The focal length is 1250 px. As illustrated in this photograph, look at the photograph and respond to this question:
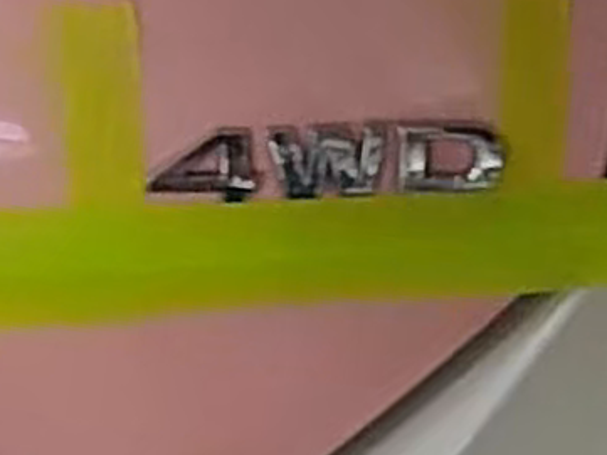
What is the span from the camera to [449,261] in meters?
0.32

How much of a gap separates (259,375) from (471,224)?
0.08 m

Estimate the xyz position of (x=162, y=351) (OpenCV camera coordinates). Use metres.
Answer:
(-0.039, 0.034, 0.345)

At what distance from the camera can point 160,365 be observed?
13.65 inches

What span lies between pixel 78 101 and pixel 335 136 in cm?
6.3

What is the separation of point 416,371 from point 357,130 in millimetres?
79

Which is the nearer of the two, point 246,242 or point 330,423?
point 246,242

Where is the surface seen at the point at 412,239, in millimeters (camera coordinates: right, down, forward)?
(27, 3, 313)

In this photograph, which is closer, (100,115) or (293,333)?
(100,115)

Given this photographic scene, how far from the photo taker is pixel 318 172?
30.4 centimetres

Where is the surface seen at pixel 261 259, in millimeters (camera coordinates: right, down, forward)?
(-10, 8, 310)

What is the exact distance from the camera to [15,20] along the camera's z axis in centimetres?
86.0

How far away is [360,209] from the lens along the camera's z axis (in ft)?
1.01

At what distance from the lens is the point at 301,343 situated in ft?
1.15

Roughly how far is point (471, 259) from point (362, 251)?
28mm

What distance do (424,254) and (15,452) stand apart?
0.426 feet

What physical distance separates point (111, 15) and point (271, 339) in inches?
4.20

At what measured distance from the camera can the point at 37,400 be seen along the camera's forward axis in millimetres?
343

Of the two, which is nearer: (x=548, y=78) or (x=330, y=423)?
(x=548, y=78)

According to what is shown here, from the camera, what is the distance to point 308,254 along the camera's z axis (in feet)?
1.02

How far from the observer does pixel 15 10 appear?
0.86 m
